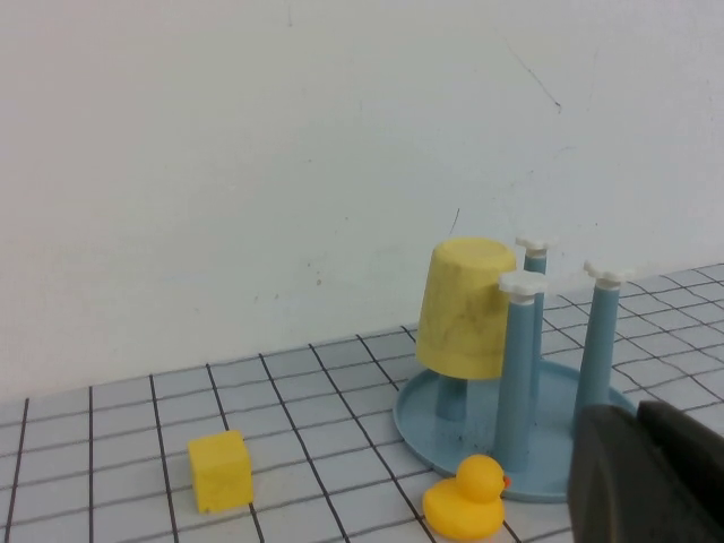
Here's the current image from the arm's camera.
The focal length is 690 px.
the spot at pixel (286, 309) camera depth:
60.5cm
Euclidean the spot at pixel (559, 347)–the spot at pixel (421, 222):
16.8cm
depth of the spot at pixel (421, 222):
62.6cm
